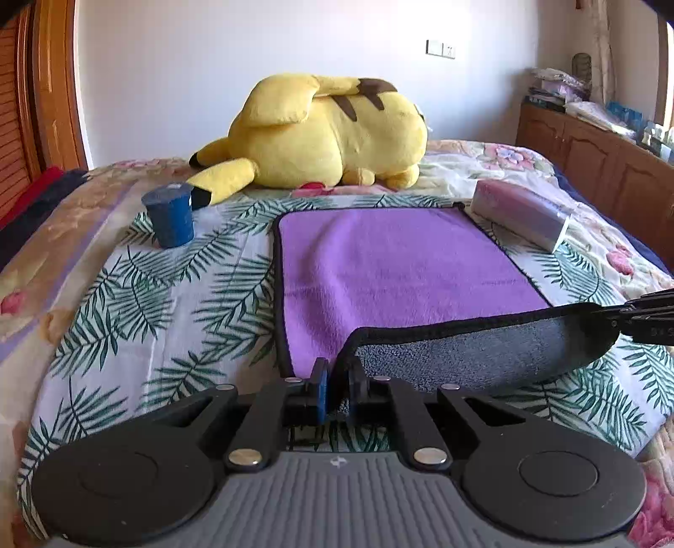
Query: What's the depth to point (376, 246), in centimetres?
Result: About 34.7cm
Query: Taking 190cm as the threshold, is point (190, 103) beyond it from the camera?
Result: No
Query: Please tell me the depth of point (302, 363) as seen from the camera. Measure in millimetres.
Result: About 215mm
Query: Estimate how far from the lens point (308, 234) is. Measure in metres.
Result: About 0.360m
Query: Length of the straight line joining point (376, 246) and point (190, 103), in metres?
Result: About 1.411m
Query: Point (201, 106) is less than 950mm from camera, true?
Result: No
